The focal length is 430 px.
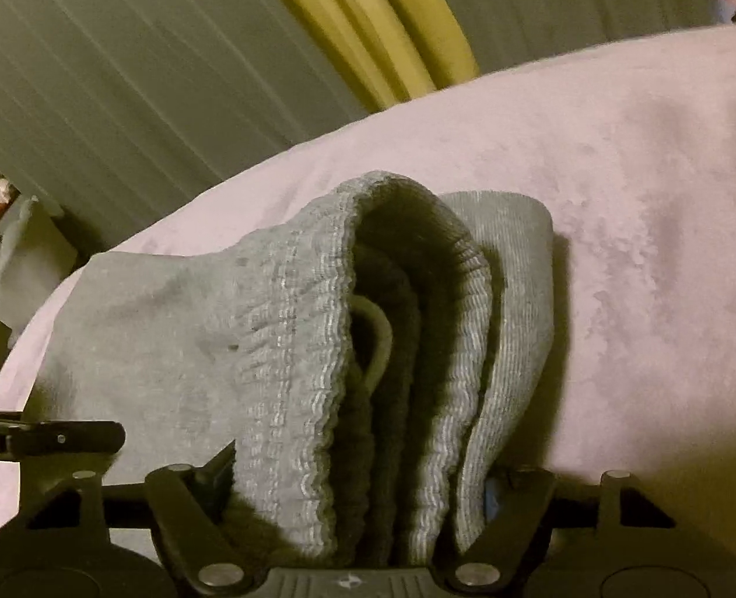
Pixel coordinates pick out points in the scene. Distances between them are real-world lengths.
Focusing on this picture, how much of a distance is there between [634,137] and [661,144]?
0.066ft

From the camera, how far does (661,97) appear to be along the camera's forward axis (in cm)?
23.4

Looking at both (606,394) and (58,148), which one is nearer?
(606,394)

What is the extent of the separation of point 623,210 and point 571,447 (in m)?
0.13

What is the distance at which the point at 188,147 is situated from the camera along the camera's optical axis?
3.969 feet

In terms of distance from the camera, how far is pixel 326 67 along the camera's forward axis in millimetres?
974

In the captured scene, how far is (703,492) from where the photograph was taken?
0.338 feet

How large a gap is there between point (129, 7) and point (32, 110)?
604mm

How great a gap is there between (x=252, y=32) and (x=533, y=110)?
905mm

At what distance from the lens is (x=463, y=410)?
0.11 m

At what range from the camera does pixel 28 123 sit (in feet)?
3.72

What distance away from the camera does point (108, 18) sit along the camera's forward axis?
0.86 m

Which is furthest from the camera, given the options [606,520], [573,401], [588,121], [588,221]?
[588,121]

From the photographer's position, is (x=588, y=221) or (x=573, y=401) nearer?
(x=573, y=401)

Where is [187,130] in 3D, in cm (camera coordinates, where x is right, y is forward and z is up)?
(-53.4, 116.4, 51.9)

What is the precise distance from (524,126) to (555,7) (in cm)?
79.2

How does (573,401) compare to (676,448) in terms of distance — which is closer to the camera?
(676,448)

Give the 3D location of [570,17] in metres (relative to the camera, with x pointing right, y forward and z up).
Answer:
(0.464, 0.770, 0.661)

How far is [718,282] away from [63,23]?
151.3 cm

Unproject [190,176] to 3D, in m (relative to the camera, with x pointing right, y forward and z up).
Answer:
(-0.573, 1.303, 0.411)

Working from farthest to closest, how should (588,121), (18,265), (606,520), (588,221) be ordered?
(18,265) > (588,121) > (588,221) > (606,520)

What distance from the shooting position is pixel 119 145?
3.989 ft

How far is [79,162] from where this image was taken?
50.14 inches
